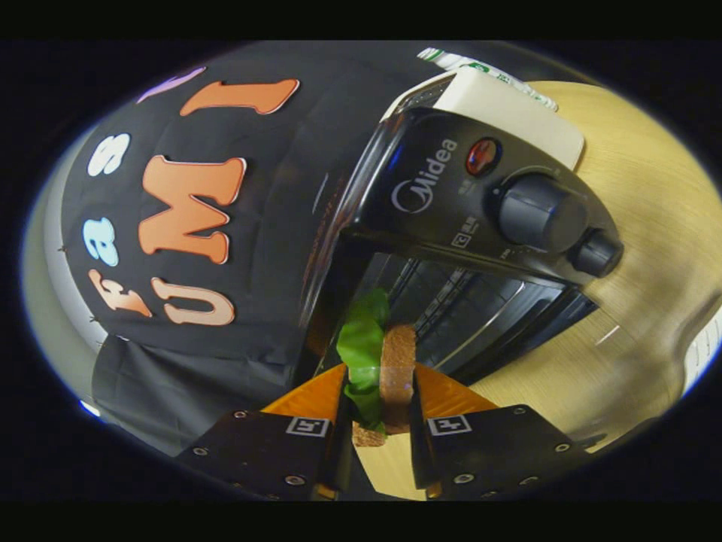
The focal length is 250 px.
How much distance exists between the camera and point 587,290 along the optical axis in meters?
0.120

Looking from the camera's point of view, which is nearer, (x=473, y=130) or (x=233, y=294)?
(x=473, y=130)

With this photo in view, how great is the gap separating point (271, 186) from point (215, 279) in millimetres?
339

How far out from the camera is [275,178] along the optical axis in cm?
46.3

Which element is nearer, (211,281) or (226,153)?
(226,153)

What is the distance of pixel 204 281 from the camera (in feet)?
1.957

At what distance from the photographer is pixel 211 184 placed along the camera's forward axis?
433 millimetres

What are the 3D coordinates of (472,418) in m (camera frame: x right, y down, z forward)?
(0.038, 0.059, 0.064)

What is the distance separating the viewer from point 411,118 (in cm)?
6.5

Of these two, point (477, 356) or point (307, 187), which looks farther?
point (307, 187)

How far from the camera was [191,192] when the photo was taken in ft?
1.412

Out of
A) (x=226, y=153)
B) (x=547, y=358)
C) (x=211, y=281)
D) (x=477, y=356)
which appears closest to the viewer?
(x=547, y=358)

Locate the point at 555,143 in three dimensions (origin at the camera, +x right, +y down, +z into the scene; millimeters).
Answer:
(162, -130, 132)

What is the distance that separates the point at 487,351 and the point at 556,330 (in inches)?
2.64

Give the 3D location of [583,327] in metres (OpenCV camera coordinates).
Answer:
(0.157, 0.044, 0.116)

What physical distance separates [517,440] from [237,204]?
58.8 centimetres

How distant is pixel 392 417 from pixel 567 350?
5.47 inches

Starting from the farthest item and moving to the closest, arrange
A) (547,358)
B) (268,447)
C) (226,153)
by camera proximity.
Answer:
1. (226,153)
2. (547,358)
3. (268,447)

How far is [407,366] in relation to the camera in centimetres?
10.4

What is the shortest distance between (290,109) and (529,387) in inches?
23.30

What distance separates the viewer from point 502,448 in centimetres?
4.5

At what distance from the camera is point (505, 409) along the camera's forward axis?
0.065 m

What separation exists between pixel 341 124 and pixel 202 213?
374 mm
